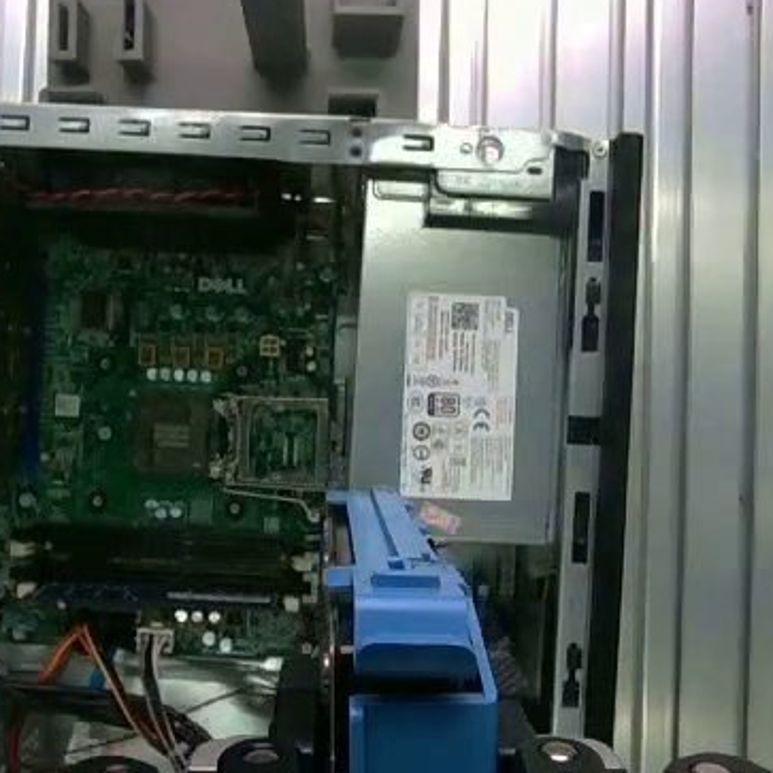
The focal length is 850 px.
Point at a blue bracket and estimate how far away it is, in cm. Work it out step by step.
Pixel: (422, 699)
Endpoints: (354, 688), (490, 677)
Size in the image = √((490 - 354)² + (688 - 677)²) = 136 px
True size ≈ 2.0 cm
Depth = focal length × true size / size in the image = 850 × 2.0 / 136 = 12.5 cm
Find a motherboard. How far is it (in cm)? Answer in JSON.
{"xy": [116, 407], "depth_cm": 46.0}
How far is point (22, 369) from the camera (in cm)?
43.4
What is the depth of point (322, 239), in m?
0.435
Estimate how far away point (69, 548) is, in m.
0.453
